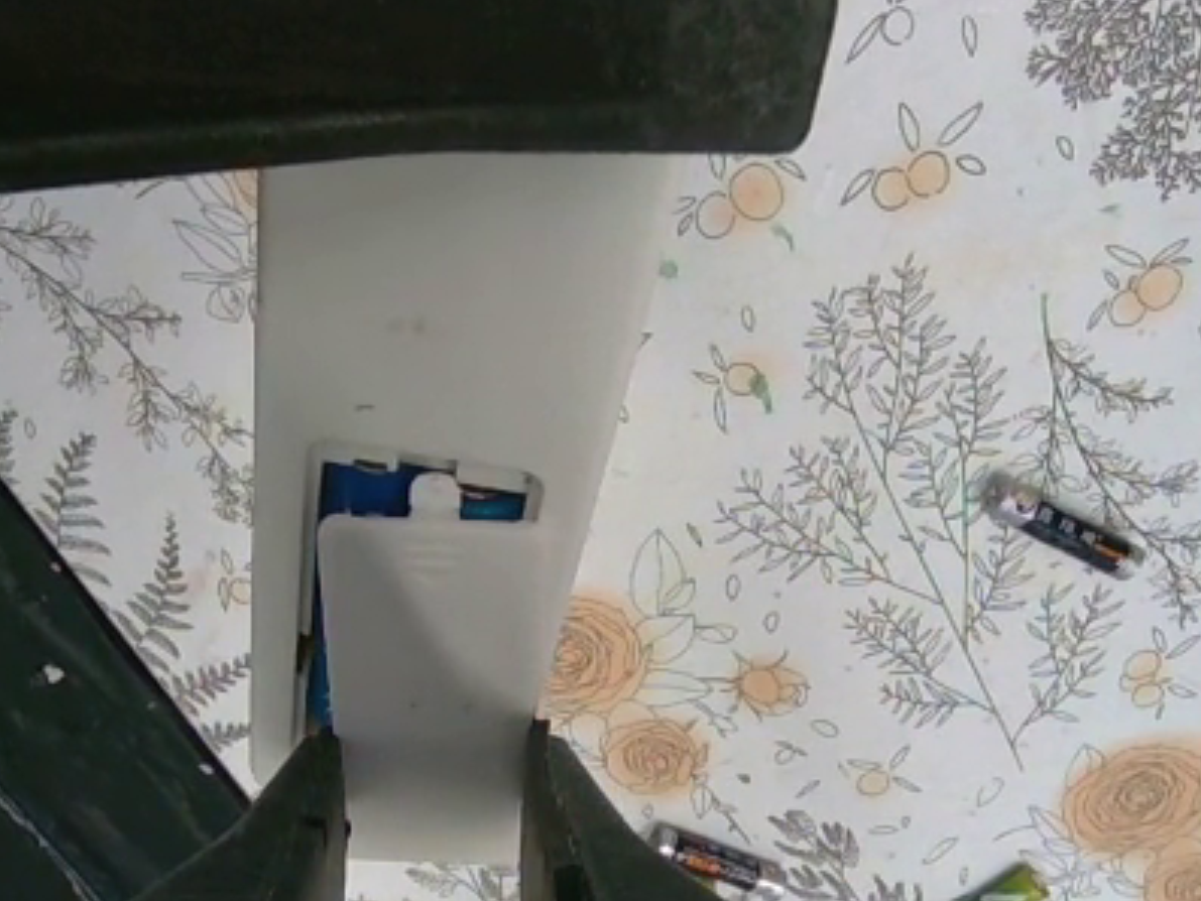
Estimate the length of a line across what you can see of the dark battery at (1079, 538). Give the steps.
True size ~ 4.4 cm
Endpoints: (981, 485), (1135, 569)
Size in pixels = sqrt((1135 - 981)**2 + (569 - 485)**2) = 175 px
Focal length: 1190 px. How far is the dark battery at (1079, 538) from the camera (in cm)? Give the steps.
Depth = focal length * true size / size in pixels = 1190 * 4.4 / 175 = 29.9 cm
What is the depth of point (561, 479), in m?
0.122
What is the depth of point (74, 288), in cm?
27.9
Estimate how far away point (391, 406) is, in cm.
11.5
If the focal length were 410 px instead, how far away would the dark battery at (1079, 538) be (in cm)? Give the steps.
Depth = focal length * true size / size in pixels = 410 * 4.4 / 175 = 10.3 cm
